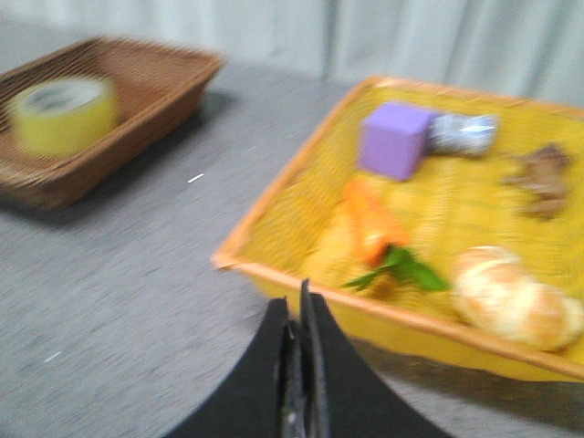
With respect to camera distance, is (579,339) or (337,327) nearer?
(337,327)

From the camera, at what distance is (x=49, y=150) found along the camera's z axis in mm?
524

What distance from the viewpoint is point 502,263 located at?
333 mm

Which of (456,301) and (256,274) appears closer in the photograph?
(256,274)

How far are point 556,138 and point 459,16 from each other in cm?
22.1

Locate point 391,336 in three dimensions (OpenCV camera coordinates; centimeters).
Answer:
(6.8, 8.4, 29.8)

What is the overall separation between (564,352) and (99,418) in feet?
1.04

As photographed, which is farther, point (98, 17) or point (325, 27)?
point (98, 17)

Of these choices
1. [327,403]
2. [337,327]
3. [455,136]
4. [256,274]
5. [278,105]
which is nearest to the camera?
[327,403]

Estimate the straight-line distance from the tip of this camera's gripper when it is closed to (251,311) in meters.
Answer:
0.26

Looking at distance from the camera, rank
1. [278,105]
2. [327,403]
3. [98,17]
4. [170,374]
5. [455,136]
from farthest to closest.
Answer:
1. [98,17]
2. [278,105]
3. [455,136]
4. [170,374]
5. [327,403]

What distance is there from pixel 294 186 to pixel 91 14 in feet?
2.38

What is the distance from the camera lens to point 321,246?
416mm

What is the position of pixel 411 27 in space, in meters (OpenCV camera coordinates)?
(0.178, -0.264, 0.661)

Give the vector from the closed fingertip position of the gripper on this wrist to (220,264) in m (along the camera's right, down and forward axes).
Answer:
(-0.049, 0.005, 0.183)

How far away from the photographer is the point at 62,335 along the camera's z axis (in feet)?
1.16

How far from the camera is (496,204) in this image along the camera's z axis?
482 mm

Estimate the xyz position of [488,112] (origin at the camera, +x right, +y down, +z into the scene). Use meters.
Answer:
(0.242, -0.116, 0.548)

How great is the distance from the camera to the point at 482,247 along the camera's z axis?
0.36 meters

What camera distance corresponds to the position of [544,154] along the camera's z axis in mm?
499

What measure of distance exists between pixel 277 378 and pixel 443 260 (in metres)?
0.36

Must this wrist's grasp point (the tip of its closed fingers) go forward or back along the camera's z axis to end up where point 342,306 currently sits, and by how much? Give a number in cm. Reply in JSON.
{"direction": "forward", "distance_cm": 16.4}

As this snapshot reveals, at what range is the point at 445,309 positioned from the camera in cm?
35.7

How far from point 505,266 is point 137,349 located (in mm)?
280

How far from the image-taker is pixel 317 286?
0.29 m

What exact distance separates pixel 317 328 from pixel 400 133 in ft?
1.35

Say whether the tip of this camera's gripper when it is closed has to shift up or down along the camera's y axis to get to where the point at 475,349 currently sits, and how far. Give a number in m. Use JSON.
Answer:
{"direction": "down", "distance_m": 0.052}
